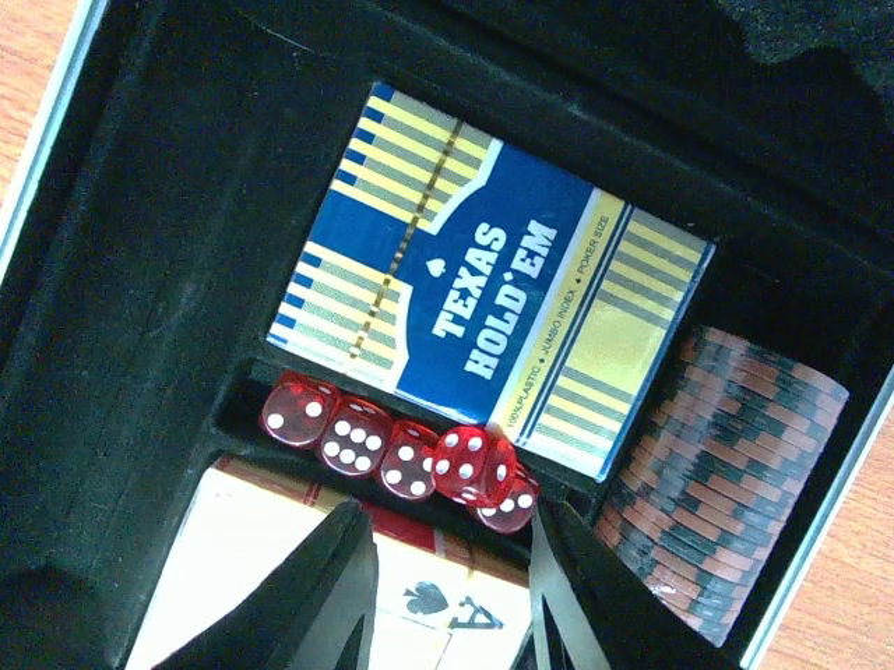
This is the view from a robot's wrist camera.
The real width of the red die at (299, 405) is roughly 0.015 metres.
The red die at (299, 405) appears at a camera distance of 0.133 metres.
